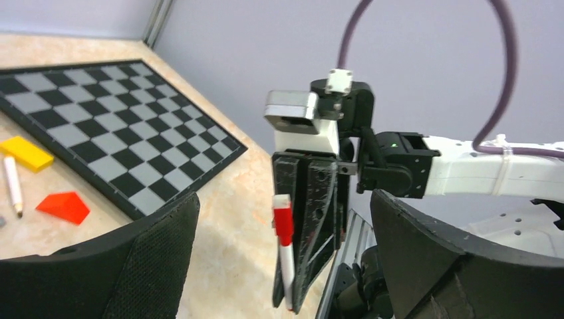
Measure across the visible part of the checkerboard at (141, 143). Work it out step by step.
Actual span ≈ 31.1 cm
Edge pixels: (49, 67), (197, 189)
Span in pixels = √((197 − 49)² + (189 − 67)²) = 192 px
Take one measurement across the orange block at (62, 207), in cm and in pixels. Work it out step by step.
Actual span ≈ 3.0 cm
Edge pixels: (59, 217), (69, 192)
Span in pixels = √((69 − 59)² + (217 − 192)²) = 27 px
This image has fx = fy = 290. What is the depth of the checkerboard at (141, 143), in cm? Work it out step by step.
Depth = focal length × actual span ÷ span in pixels = 290 × 31.1 ÷ 192 = 47.0 cm
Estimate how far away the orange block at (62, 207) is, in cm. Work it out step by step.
Depth = focal length × actual span ÷ span in pixels = 290 × 3.0 ÷ 27 = 32.2 cm
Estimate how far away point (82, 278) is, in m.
0.06
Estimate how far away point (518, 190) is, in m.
0.32
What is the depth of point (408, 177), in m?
0.31
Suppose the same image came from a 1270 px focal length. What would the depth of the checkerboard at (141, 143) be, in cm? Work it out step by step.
Depth = focal length × actual span ÷ span in pixels = 1270 × 31.1 ÷ 192 = 205.7 cm
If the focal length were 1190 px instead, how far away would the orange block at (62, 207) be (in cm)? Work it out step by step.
Depth = focal length × actual span ÷ span in pixels = 1190 × 3.0 ÷ 27 = 132.2 cm
